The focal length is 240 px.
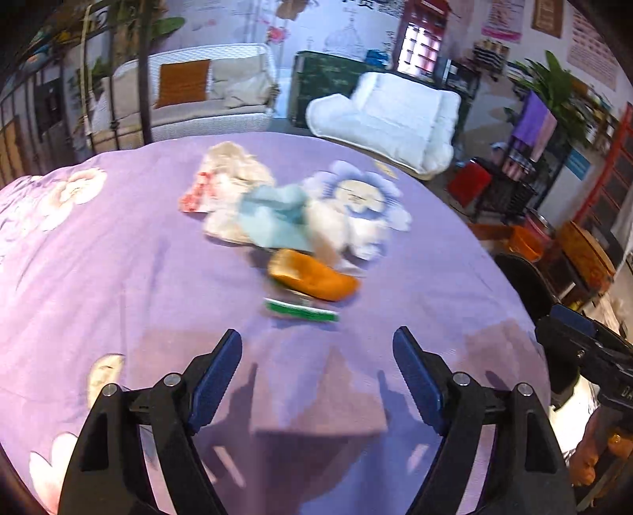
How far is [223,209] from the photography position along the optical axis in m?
0.221

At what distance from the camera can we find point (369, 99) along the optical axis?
55.63 inches

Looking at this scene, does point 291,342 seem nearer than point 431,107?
Yes

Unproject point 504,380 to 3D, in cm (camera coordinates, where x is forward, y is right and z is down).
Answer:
(14.9, 16.5, 10.1)

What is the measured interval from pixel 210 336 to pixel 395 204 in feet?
0.847

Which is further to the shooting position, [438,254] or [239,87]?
[239,87]

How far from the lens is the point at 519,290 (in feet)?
1.258

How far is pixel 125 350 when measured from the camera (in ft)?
0.424

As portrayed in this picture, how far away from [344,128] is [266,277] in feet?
3.556

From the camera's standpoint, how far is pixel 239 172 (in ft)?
0.808

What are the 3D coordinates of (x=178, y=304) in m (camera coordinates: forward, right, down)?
(0.165, -0.108, 0.030)

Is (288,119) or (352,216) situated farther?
(288,119)

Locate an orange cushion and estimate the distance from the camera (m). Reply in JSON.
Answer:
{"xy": [190, 94], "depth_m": 1.102}

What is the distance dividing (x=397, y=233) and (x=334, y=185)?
0.099m

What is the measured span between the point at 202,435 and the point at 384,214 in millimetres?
279

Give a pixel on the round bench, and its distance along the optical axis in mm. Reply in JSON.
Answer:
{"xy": [118, 277], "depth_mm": 164}

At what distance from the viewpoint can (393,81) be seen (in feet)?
4.404

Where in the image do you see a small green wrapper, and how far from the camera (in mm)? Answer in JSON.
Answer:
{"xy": [302, 311], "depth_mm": 172}

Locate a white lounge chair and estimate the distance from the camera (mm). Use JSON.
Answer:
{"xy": [388, 118], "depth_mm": 1388}

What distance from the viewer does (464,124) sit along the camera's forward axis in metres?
2.044

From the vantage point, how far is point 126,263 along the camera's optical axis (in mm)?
175
